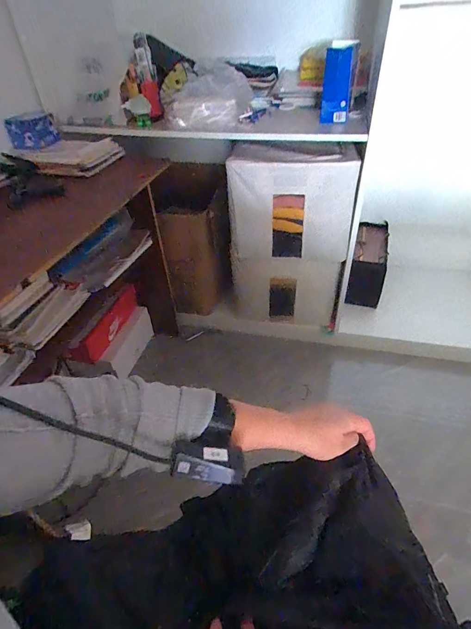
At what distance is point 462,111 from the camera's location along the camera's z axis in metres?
1.17

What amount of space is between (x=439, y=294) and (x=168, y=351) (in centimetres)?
125.7

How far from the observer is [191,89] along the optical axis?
0.98 metres

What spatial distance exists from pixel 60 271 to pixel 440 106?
1289 mm

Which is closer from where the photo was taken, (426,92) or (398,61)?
(398,61)

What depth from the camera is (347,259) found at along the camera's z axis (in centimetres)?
120.4

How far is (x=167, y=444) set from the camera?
35.2 cm

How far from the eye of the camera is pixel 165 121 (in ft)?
3.36

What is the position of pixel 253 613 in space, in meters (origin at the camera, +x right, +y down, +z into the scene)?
(0.019, 0.323, 0.385)

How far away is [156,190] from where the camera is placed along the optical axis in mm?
1312

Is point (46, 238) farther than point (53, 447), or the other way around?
point (46, 238)

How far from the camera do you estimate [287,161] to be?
101.1 centimetres

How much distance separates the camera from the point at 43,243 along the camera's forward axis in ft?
3.10

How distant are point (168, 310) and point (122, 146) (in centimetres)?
64.7

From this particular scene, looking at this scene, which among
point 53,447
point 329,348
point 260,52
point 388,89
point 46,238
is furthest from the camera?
point 329,348

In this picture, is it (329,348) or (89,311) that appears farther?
(329,348)

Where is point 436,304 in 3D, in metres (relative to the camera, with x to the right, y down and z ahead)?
(0.929, -0.046, 1.636)

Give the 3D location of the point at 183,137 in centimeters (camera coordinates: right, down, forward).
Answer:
(-15.1, -51.3, 102.9)

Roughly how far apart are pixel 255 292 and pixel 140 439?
1056 millimetres

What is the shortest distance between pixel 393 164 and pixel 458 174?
0.842 feet

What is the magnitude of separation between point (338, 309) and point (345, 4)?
1.15 meters

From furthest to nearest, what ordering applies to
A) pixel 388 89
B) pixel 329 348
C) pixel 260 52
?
1. pixel 329 348
2. pixel 260 52
3. pixel 388 89

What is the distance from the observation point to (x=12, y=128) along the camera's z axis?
0.93 meters
